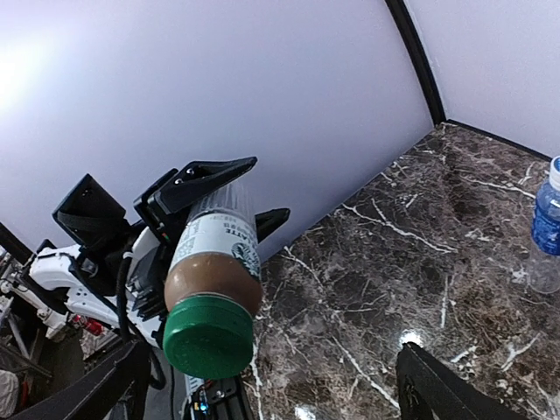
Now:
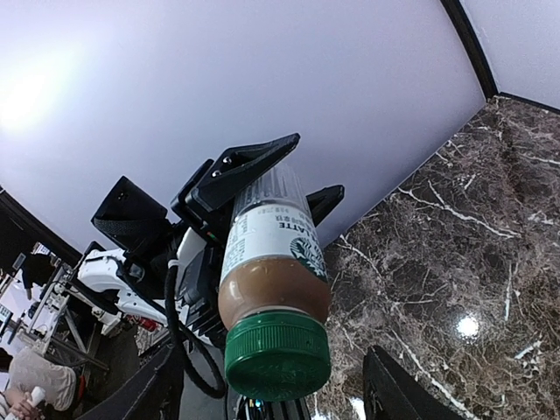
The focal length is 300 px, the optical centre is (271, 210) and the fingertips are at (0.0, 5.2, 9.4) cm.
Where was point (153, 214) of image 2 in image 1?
[113, 214]
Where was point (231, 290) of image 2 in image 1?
[177, 277]
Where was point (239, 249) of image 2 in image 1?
[188, 245]
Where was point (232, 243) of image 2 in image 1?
[183, 241]
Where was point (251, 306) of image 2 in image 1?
[191, 291]
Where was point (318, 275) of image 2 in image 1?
[251, 274]
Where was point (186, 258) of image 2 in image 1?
[140, 252]
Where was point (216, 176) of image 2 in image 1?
[178, 183]
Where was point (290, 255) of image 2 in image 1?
[231, 255]
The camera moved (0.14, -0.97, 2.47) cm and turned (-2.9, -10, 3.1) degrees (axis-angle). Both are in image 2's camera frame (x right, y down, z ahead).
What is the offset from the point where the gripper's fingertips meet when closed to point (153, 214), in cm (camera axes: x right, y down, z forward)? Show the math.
In image 1: (113, 214)
Lens distortion: too large to triangulate
Estimated depth ≈ 27.4 cm
Right of the camera ≈ -11.4 cm
Down from the camera ≈ 0.4 cm
From the fingertips = (right, down, depth) − fingertips = (-11.4, 0.4, 27.4) − (0.0, 5.2, 9.4) = (-11.4, -4.8, 18.0) cm
Would closing now pinch that exact spot? no
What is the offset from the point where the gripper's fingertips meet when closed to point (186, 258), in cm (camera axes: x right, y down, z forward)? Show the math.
In image 1: (140, 252)
Lens distortion: small
With the camera's turn undone = (140, 252) rotated by (2.9, 10, -3.1) degrees = (201, 240)
Disparity in y = 240 − 258 = -18 px
Pixels from centre = 240 − 210 = 30 px
Depth = (focal length × move down − pixels from centre × move ahead) / disparity = (300 × (-0.97) − 30 × 2.47) / (-18) = (-291 − 74.1) / (-18) = -365.1 / (-18) = 20.3 cm
Right of the camera ≈ -6.0 cm
Down from the camera ≈ 3.3 cm
From the fingertips = (right, down, depth) − fingertips = (-6.0, 3.3, 20.3) − (0.0, 5.2, 9.4) = (-6.0, -1.9, 10.9) cm
Would closing now pinch that exact spot? no
